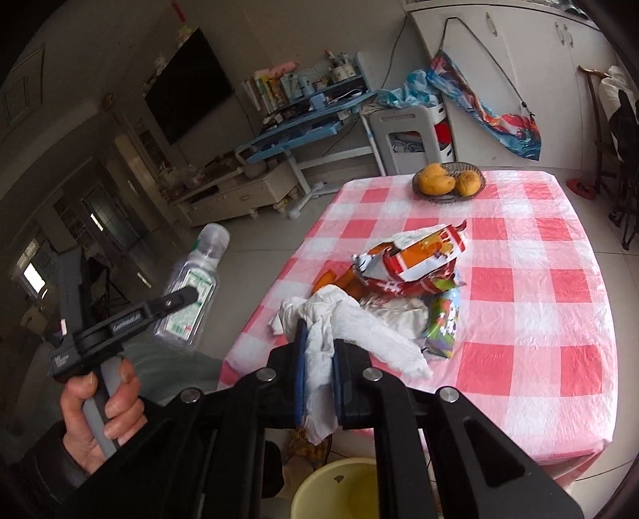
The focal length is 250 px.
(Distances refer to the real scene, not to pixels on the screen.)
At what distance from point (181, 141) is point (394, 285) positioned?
2.74 metres

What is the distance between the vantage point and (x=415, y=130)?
972mm

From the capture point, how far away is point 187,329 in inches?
8.32

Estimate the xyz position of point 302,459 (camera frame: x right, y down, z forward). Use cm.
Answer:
(-3.9, 43.7, 43.5)

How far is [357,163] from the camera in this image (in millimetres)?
1529

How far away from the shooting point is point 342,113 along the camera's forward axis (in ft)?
3.07

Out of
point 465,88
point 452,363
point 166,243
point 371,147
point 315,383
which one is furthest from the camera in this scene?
point 166,243

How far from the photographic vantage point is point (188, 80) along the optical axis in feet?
4.51

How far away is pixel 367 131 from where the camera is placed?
115.4 centimetres

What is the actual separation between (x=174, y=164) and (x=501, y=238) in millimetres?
3128

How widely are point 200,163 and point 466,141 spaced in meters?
2.37

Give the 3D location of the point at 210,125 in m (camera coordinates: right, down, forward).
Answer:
(-0.977, -1.272, 1.769)

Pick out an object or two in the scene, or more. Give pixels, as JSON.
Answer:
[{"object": "pink-checked tabletop", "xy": [539, 280]}, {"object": "round yellow bin", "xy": [340, 491]}]

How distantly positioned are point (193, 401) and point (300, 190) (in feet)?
6.08

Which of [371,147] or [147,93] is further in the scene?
[147,93]

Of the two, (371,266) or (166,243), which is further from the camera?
(166,243)

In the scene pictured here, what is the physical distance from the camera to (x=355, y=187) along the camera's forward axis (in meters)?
0.54

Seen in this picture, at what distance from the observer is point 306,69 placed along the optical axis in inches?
45.42
